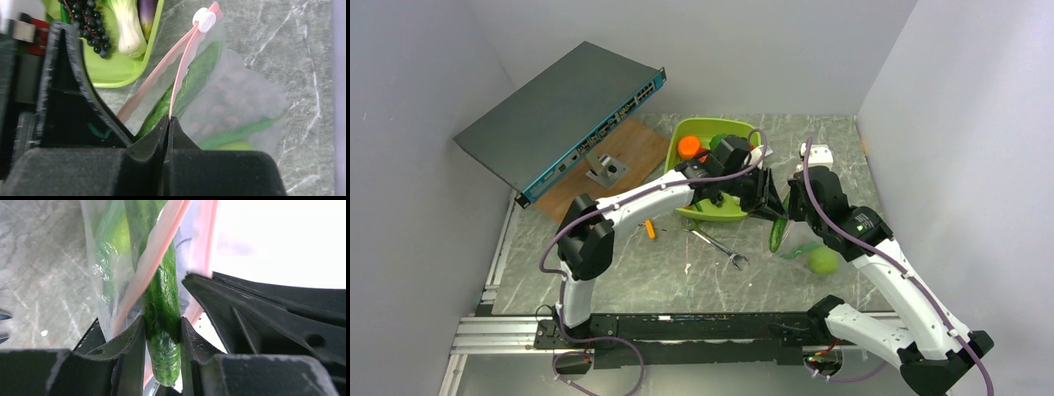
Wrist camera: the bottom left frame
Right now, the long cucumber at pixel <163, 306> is 1.2 inches from the gripper tips.
